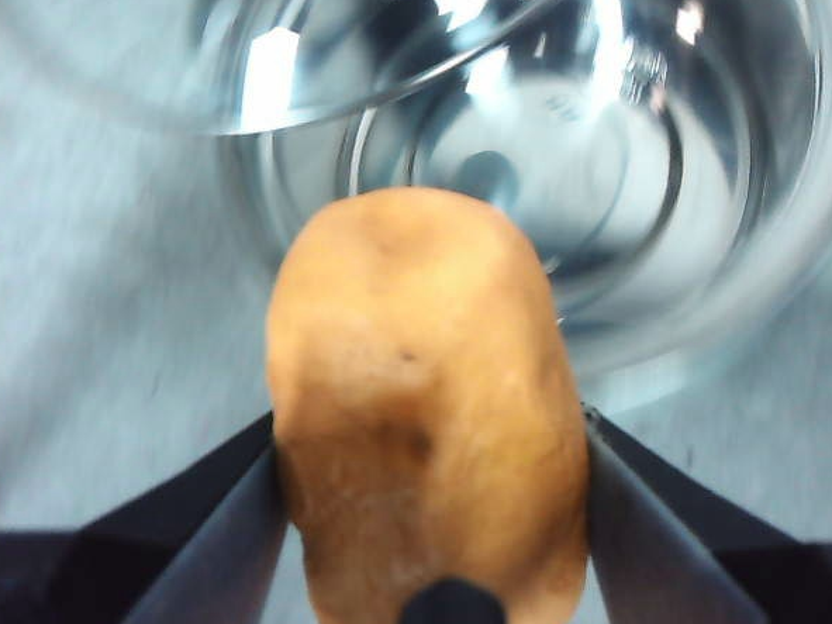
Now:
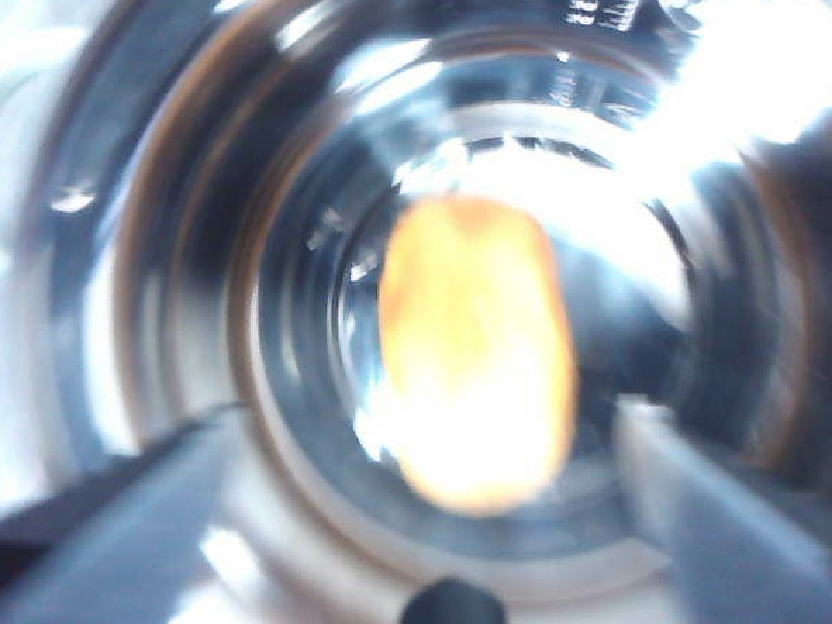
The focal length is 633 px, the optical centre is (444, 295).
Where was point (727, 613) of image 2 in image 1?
on the gripper
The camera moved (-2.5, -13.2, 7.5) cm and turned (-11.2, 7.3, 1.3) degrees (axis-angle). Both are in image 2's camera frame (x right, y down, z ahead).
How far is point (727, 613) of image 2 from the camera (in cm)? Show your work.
Same point in image 1: it moves with the camera, so can't triangulate
Depth by eye ≈ 6.9 cm
